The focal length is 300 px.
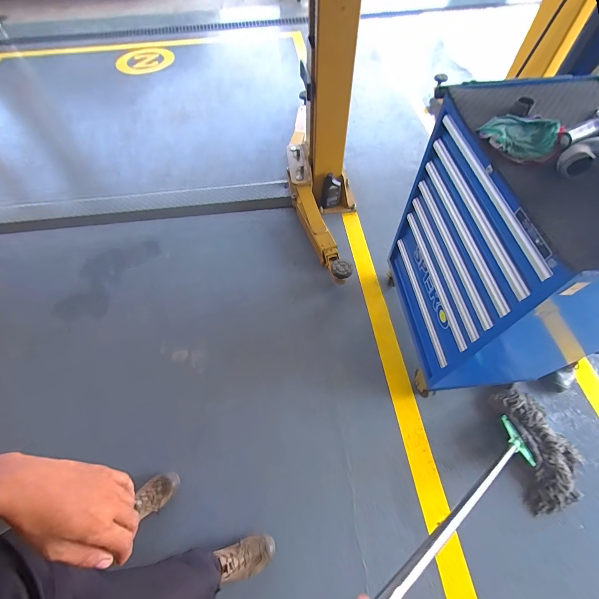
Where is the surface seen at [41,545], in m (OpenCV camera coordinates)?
(-0.264, 0.252, 0.312)

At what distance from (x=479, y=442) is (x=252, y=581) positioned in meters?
1.01

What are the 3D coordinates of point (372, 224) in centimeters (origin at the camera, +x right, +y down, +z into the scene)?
(47.4, -48.7, 198.4)

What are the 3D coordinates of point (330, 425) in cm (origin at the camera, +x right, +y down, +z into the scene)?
(13.8, 56.6, 137.4)

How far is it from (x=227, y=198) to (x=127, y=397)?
1.32 m

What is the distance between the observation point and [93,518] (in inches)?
13.06

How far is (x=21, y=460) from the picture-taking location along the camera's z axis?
32.9 centimetres

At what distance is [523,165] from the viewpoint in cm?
72.4

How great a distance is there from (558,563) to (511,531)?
14.8 centimetres

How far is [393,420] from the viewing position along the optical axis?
1.33 metres

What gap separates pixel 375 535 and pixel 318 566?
0.742ft

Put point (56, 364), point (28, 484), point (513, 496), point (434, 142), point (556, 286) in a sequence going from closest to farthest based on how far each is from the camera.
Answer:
point (28, 484) < point (556, 286) < point (434, 142) < point (513, 496) < point (56, 364)

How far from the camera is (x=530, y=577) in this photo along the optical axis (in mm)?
1074

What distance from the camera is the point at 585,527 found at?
1.10 meters

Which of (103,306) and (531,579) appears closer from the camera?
(531,579)

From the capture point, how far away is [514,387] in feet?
4.31

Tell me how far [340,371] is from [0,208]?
95.79 inches

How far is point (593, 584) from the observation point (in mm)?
1024

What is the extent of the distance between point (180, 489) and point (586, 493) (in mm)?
1595

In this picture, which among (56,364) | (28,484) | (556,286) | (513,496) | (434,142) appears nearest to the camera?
(28,484)

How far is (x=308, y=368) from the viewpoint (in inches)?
57.90

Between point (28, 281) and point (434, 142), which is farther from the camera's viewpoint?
point (28, 281)
